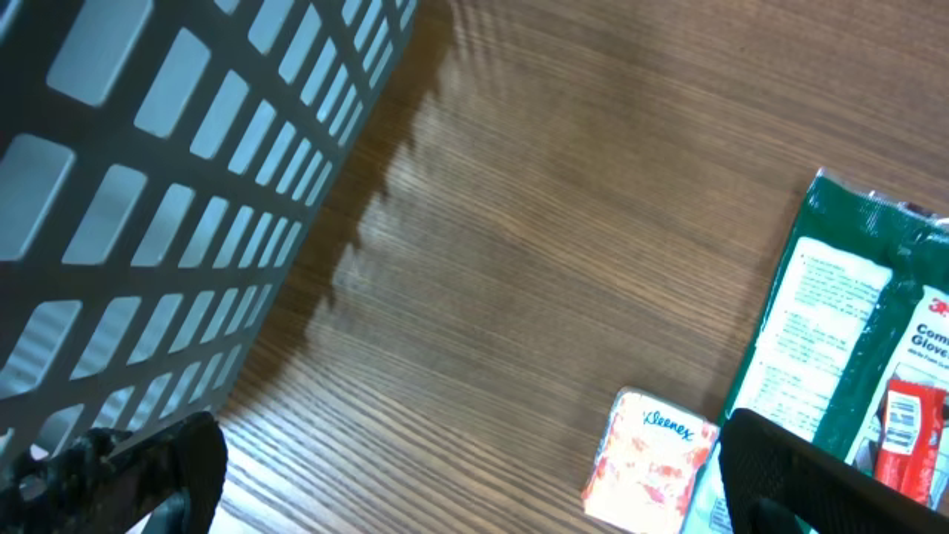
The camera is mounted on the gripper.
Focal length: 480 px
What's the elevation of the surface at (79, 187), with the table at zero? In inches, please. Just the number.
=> 7.4
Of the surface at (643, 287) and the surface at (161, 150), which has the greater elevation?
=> surface at (161, 150)
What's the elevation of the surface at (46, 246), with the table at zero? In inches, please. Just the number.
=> 7.4
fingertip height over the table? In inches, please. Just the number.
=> 8.1
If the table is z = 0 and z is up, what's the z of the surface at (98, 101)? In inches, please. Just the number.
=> 7.7
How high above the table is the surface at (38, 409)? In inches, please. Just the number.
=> 6.3
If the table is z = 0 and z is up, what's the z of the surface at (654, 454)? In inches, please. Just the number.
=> 1.1
